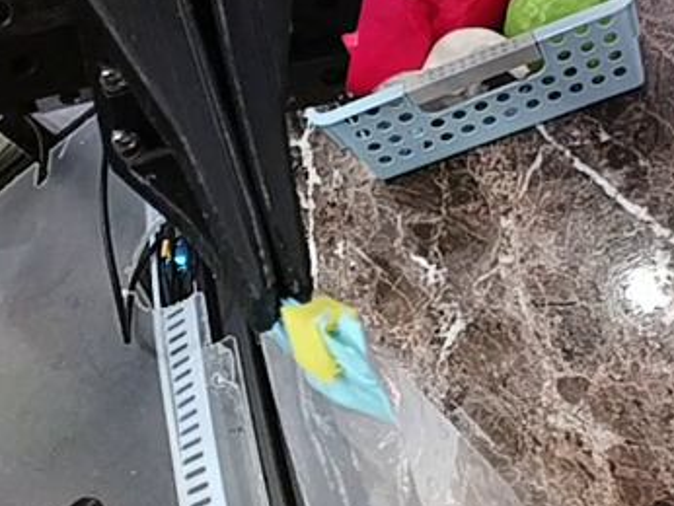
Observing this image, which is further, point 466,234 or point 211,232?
point 466,234

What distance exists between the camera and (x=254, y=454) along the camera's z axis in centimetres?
40.1

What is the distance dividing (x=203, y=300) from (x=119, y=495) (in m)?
0.16

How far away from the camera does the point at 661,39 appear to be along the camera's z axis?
0.39m

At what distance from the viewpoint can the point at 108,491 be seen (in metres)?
0.45

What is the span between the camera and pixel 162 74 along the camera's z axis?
118mm

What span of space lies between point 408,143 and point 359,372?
33.4cm

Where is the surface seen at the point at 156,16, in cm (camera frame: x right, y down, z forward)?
(-3.5, -4.5, 11.9)

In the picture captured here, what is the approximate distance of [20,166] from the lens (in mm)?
785

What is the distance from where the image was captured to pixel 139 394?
47.6 cm

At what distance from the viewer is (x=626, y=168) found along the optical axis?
365 millimetres

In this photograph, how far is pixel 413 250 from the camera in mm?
418

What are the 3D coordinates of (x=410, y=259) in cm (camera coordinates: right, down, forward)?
(4.5, 0.4, 41.5)

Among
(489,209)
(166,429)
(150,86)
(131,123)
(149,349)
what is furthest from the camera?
(149,349)

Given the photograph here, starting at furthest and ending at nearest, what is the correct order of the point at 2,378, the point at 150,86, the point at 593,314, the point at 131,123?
the point at 2,378, the point at 593,314, the point at 131,123, the point at 150,86

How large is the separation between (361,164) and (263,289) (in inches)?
14.48

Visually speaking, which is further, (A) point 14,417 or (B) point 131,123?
(A) point 14,417

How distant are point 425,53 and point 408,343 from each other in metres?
0.18

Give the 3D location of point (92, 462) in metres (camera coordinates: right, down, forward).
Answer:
(-0.185, 0.160, 0.468)

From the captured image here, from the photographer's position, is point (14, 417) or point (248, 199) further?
point (14, 417)

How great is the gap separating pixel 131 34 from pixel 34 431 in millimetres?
498

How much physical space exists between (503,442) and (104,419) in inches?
12.11

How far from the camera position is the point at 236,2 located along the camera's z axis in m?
0.12
